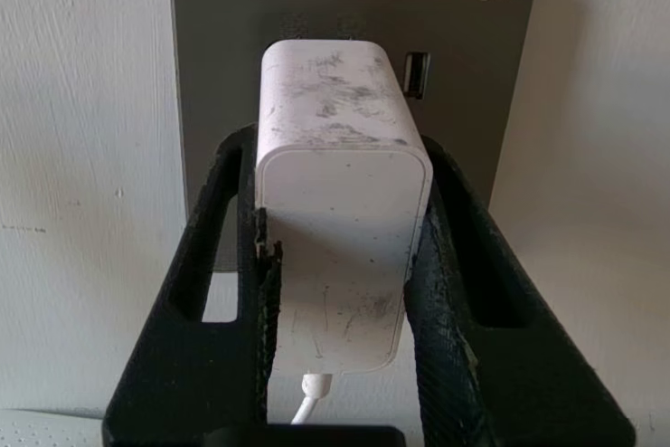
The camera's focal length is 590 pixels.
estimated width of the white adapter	3 cm
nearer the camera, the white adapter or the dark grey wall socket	The white adapter
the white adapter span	7 cm
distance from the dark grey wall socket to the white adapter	7 cm
